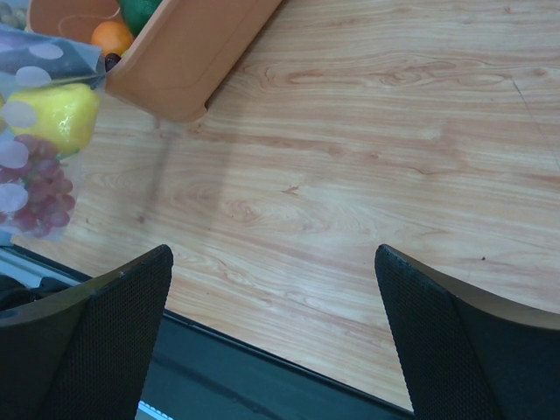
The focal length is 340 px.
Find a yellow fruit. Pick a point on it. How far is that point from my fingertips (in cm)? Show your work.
Where the fingertips would meet: at (273, 255), depth ≈ 14.9 cm
Yellow fruit: at (65, 108), depth ≈ 30.0 cm
Ahead = object depth - fingertip depth = 30.0 - 14.9 = 15.1 cm
Right of the fingertips ≈ -18.8 cm
Down from the fingertips ≈ -10.9 cm
Distance = √(ahead² + right² + down²) = √(15.1² + (-18.8)² + (-10.9)²) = 26.5 cm
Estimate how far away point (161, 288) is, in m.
0.134
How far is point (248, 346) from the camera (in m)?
0.428
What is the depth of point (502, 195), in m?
0.341
